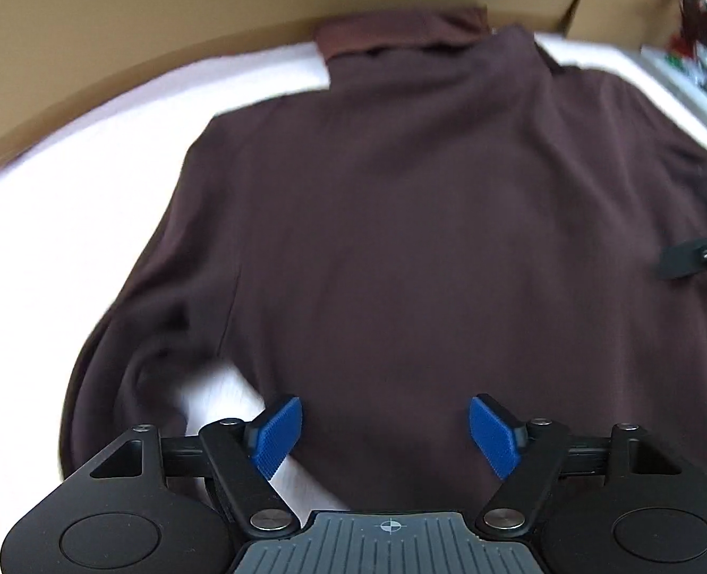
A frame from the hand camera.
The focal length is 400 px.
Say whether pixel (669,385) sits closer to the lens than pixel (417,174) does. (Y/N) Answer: Y.
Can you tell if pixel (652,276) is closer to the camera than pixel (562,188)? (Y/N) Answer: Y.
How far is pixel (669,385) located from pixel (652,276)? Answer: 64 millimeters.
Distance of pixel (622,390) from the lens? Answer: 147 millimeters.
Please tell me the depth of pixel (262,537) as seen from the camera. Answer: 56 millimeters.
